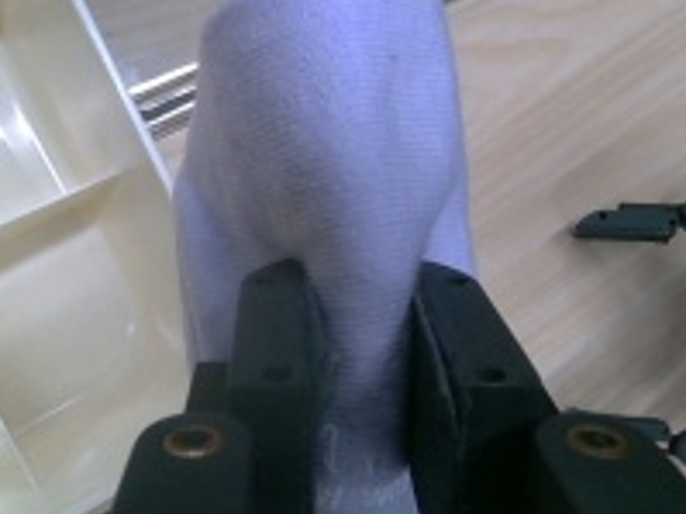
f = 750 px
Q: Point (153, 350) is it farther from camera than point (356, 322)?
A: Yes
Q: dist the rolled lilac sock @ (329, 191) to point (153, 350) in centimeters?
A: 17.4
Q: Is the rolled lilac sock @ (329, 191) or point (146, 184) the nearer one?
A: rolled lilac sock @ (329, 191)
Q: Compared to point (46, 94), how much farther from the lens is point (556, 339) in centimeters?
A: 11.1
